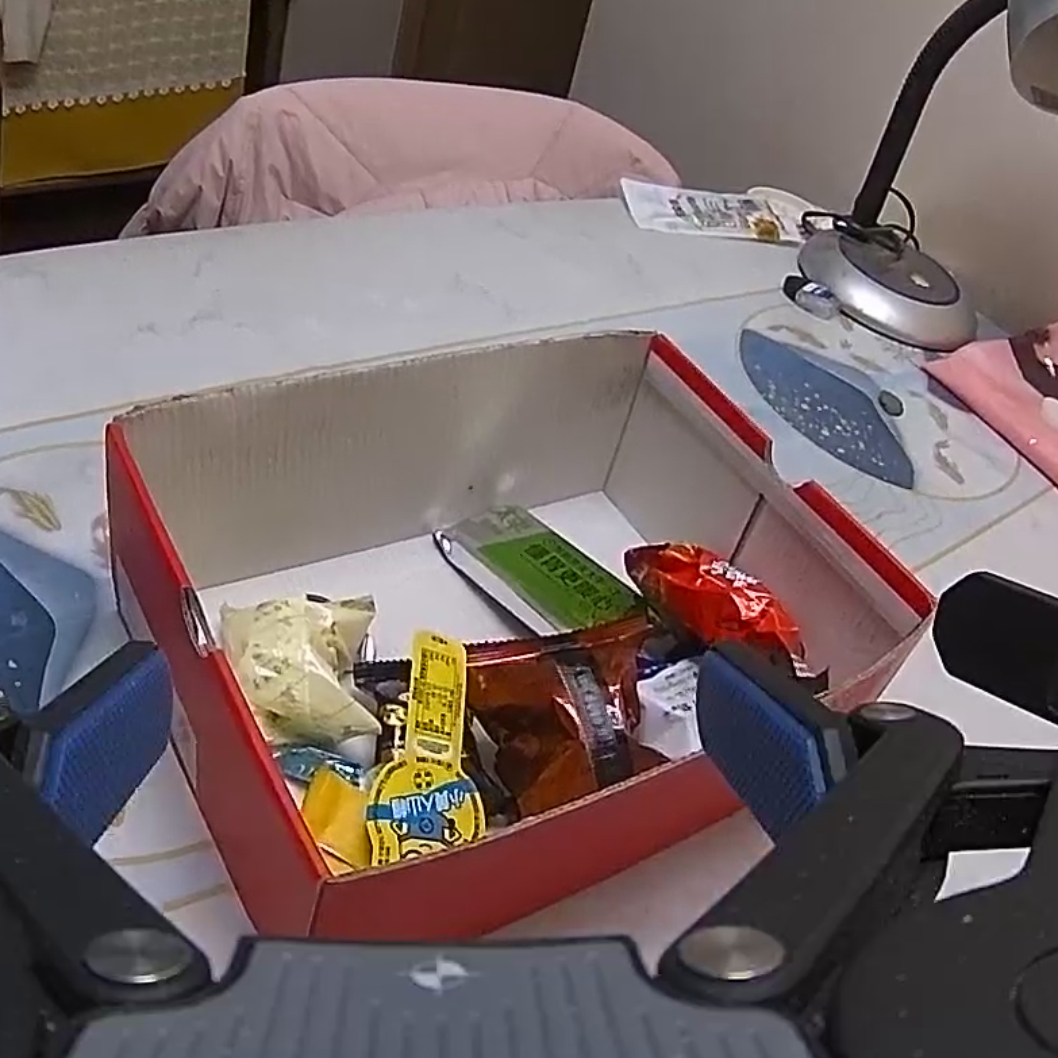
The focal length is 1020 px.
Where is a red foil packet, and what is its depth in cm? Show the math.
Pixel: (710, 591)
Opposite edges: (696, 644), (732, 565)
Apparent size = √((732 − 696)² + (644 − 565)²) = 87 px
Physical size ≈ 3.7 cm
Depth = focal length × physical size / apparent size = 1020 × 3.7 / 87 = 43.4 cm
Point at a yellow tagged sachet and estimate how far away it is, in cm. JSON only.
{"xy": [427, 800], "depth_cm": 35.5}
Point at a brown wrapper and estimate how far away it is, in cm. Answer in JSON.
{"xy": [554, 712], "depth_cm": 36.6}
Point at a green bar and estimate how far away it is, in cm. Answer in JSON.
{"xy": [554, 577], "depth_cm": 46.6}
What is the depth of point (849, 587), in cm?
41.4
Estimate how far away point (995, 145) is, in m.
0.883
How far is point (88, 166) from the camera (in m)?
2.006
